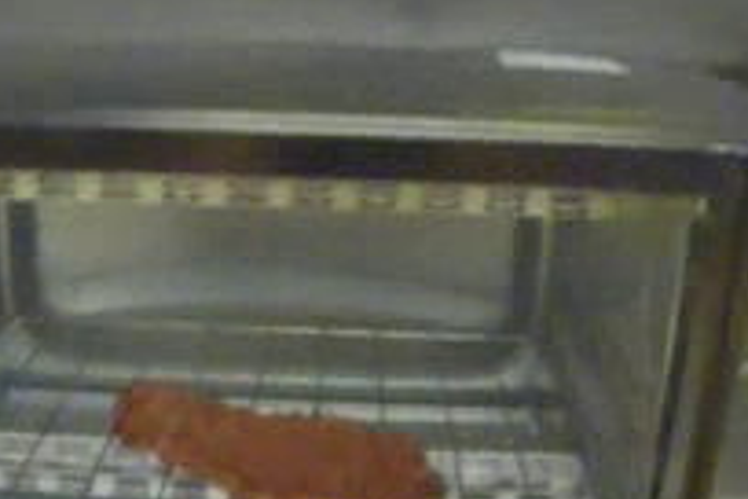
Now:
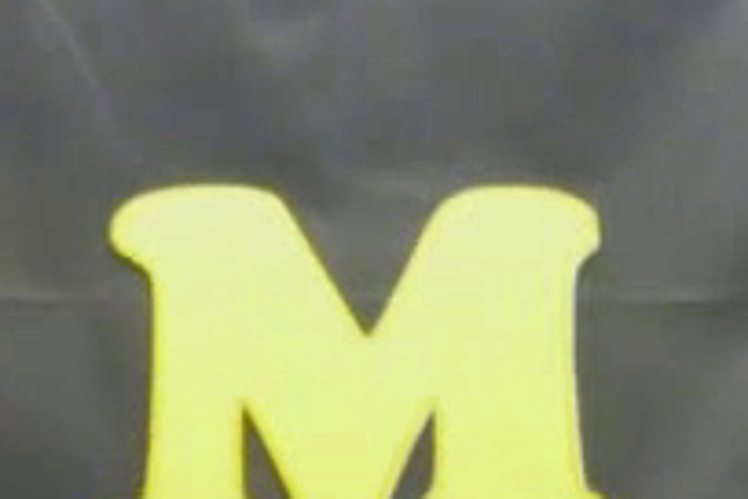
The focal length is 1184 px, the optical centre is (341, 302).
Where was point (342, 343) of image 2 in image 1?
out of view
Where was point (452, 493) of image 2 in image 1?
out of view
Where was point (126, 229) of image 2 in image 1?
out of view
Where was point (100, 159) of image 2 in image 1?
out of view
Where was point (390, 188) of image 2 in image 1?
out of view
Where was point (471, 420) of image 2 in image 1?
out of view
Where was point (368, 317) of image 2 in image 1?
out of view
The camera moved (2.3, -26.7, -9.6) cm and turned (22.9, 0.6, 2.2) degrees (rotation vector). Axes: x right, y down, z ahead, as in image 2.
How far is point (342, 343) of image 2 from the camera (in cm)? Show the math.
In image 1: out of view, so can't triangulate
Depth by eye ≈ 80.0 cm
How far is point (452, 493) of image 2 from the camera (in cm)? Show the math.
In image 1: out of view, so can't triangulate
Depth by eye ≈ 78.2 cm
